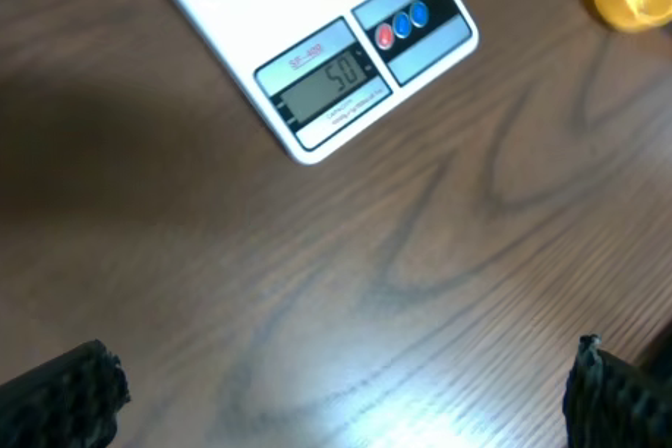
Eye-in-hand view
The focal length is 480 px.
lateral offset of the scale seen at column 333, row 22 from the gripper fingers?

left: 9 mm

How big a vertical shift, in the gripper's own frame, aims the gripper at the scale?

up: 47 mm

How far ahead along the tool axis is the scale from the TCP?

230 mm

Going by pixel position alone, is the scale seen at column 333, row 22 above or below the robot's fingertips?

above

